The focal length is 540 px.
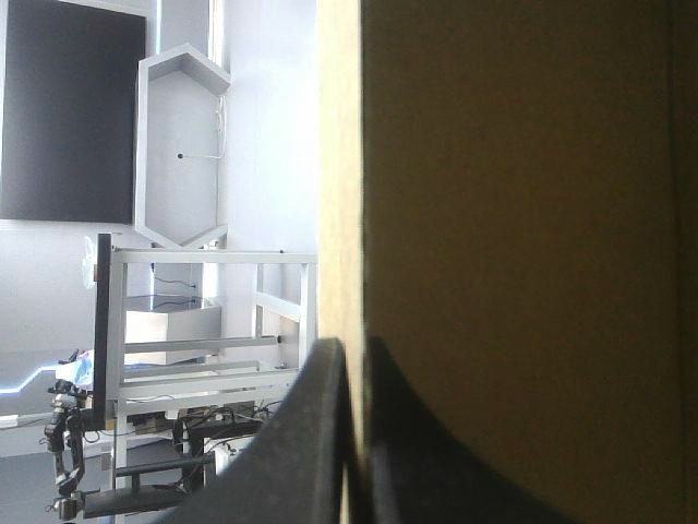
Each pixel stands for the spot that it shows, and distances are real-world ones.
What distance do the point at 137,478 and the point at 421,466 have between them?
2417mm

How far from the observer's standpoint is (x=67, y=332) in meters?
4.689

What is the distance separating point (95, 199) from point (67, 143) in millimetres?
491

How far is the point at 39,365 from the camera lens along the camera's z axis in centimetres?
464.9

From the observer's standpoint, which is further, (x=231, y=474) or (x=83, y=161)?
(x=83, y=161)

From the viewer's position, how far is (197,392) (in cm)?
250.3

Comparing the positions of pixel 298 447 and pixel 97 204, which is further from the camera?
pixel 97 204

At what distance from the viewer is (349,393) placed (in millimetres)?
104

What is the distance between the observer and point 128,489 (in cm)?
208.9

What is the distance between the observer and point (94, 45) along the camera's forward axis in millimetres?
4381

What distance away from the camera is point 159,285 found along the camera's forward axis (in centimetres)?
498.3

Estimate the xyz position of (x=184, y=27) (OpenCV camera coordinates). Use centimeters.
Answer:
(-134.0, -174.1, 456.0)

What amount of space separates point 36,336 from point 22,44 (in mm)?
2380

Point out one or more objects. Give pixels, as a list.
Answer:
- board (524, 218)

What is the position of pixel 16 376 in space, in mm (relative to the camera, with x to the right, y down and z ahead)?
(-2764, 1190, 4599)

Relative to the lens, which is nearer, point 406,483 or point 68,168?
point 406,483

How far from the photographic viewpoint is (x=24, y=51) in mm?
4234

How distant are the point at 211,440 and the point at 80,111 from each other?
3132 millimetres
